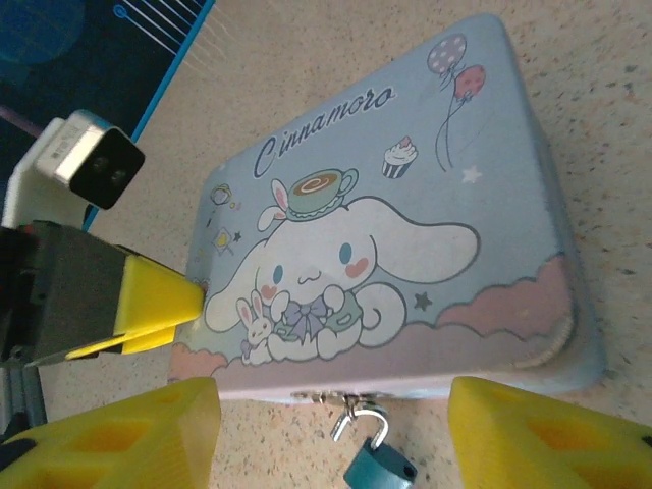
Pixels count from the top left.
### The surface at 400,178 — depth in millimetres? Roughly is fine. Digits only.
139

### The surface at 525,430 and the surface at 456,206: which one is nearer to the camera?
surface at 525,430

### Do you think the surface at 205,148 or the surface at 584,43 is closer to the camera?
surface at 584,43

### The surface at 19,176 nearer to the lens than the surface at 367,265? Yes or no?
No

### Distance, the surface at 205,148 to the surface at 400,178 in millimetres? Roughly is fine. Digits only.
348

